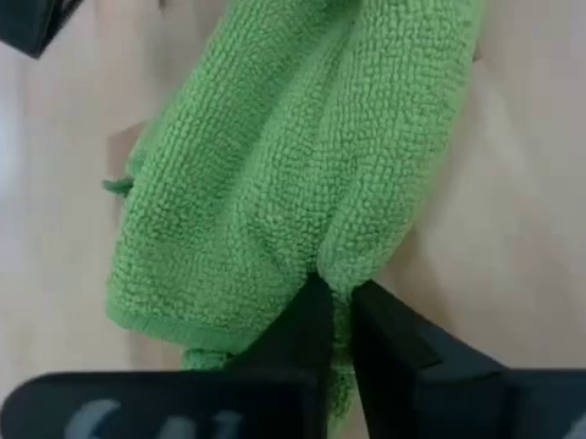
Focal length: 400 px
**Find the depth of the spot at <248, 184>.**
It's roughly 10.3 centimetres from the lens.

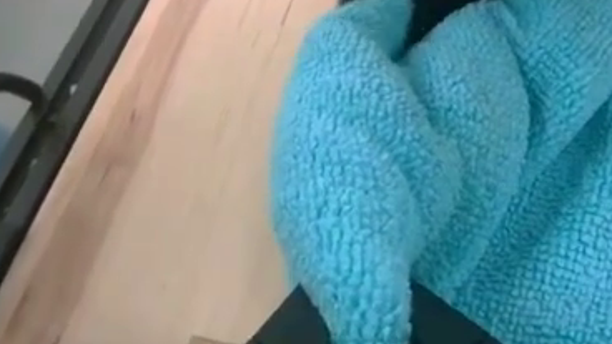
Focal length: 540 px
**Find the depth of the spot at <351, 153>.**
It's roughly 10.2 centimetres from the lens.

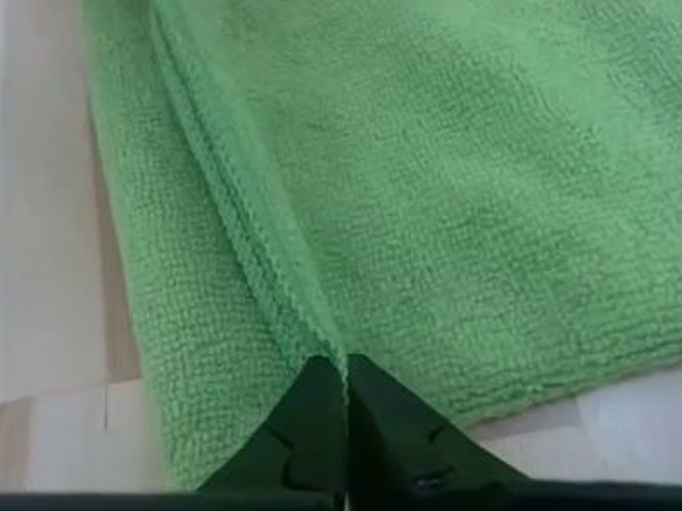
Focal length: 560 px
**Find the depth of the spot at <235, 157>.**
It's roughly 13.4 centimetres from the lens.

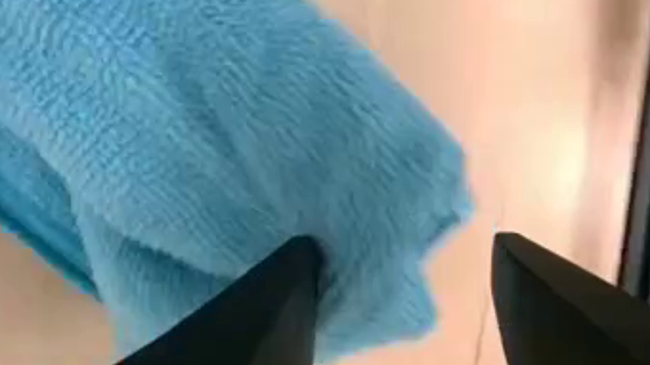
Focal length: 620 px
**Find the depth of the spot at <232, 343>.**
It's roughly 6.8 centimetres from the lens.

